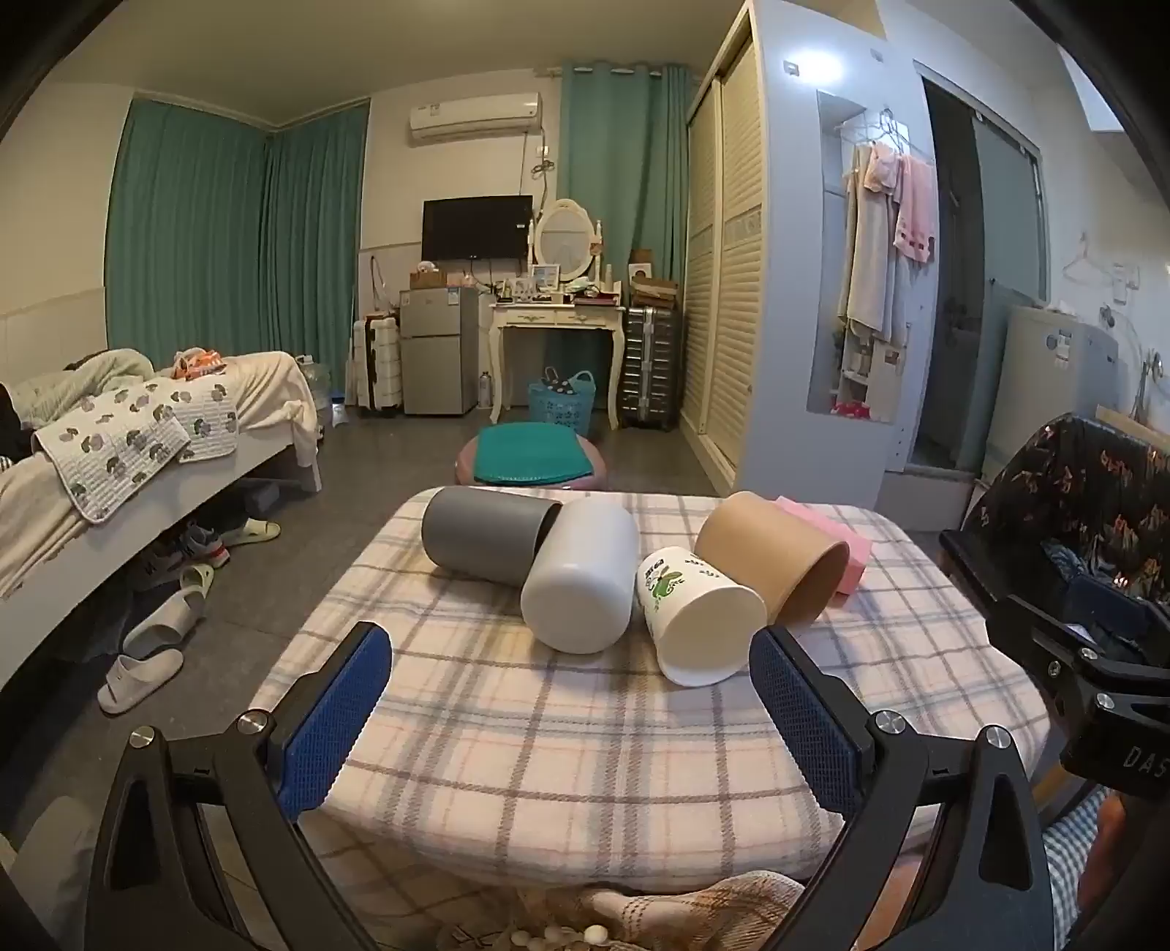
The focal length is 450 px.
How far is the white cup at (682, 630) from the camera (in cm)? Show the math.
Actual span ≈ 6.6 cm
Edges: (660, 667), (719, 571)
Span in pixels = √((719 − 660)² + (667 − 571)²) = 113 px
Distance from the camera = focal length × actual span / span in pixels = 450 × 6.6 / 113 = 26.3 cm
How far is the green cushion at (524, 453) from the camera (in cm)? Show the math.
Actual span ≈ 18.6 cm
Edges: (476, 453), (585, 453)
Span in pixels = 585 − 476 = 109 px
Distance from the camera = focal length × actual span / span in pixels = 450 × 18.6 / 109 = 76.8 cm
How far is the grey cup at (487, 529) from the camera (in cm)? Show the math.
Actual span ≈ 6.6 cm
Edges: (478, 576), (496, 491)
Span in pixels = √((496 − 478)² + (576 − 491)²) = 87 px
Distance from the camera = focal length × actual span / span in pixels = 450 × 6.6 / 87 = 34.1 cm
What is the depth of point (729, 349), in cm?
171.6
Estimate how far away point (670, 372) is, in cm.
242.1
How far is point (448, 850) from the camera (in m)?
0.160
